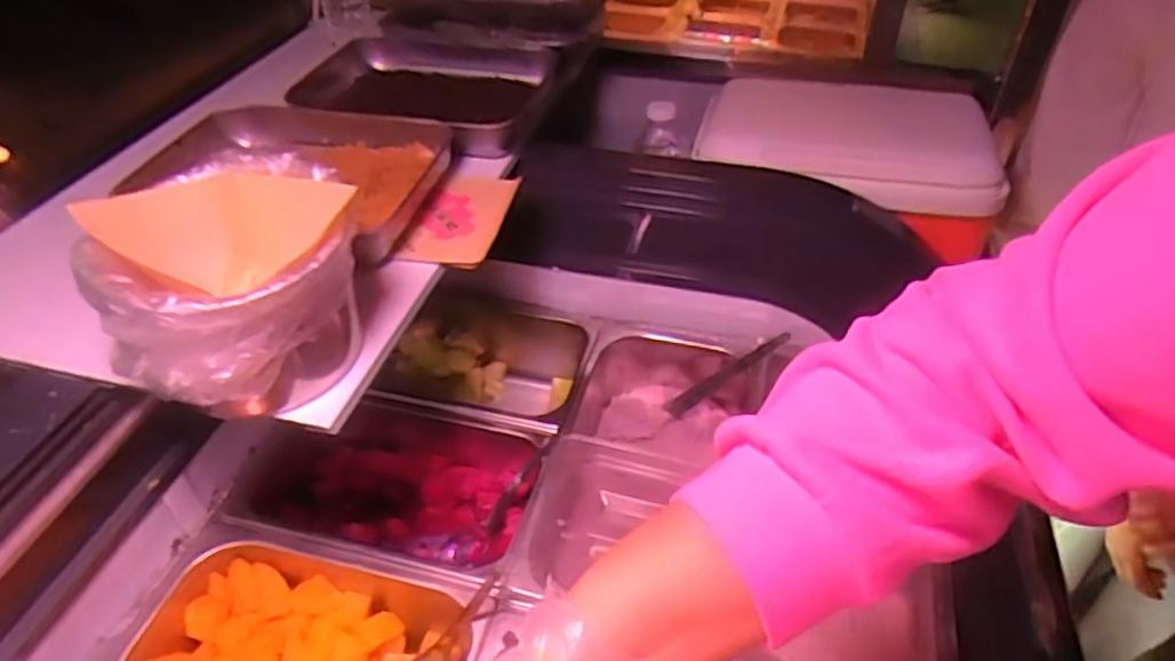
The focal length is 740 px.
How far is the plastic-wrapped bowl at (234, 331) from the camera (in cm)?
49.6
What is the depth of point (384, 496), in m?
0.64
